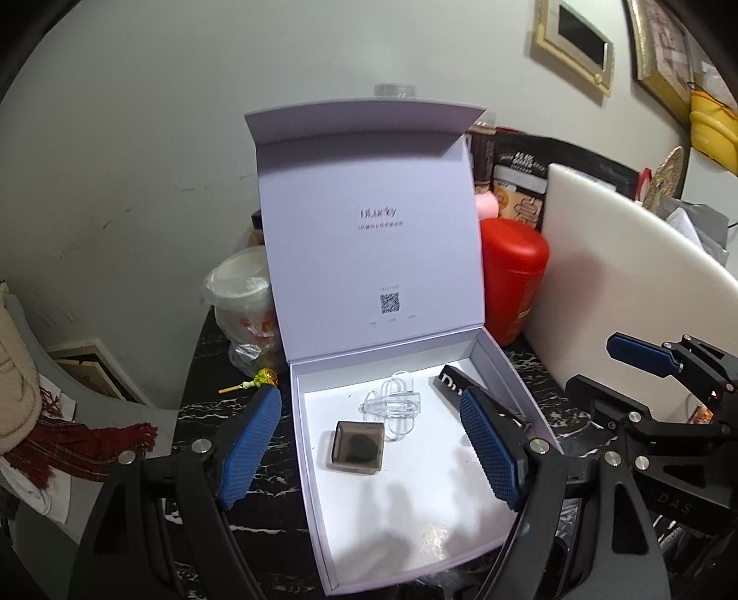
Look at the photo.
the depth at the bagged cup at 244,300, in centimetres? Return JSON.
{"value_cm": 26.0}

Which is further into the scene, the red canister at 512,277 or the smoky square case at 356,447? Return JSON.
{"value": "red canister"}

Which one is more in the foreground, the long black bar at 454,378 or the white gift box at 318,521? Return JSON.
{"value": "white gift box"}

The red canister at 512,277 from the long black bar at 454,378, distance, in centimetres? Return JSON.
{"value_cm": 12.9}

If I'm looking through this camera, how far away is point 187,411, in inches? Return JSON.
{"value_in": 11.4}

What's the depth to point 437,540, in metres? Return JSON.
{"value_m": 0.189}

